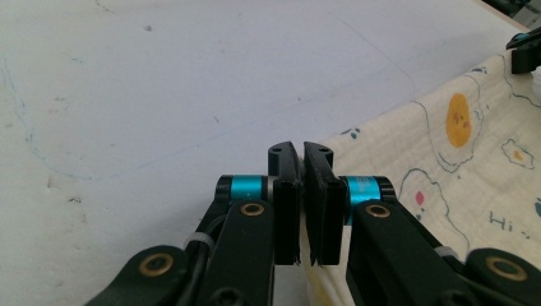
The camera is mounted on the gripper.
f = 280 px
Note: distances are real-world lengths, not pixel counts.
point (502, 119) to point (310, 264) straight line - 24.7 cm.
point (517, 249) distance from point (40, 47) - 32.4 cm.
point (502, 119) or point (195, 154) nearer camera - Point (195, 154).
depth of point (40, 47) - 17.4 cm.
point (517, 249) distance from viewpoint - 17.0 cm.
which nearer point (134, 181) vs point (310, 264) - Point (310, 264).
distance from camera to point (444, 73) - 28.7 cm.
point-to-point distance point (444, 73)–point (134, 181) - 30.6 cm.
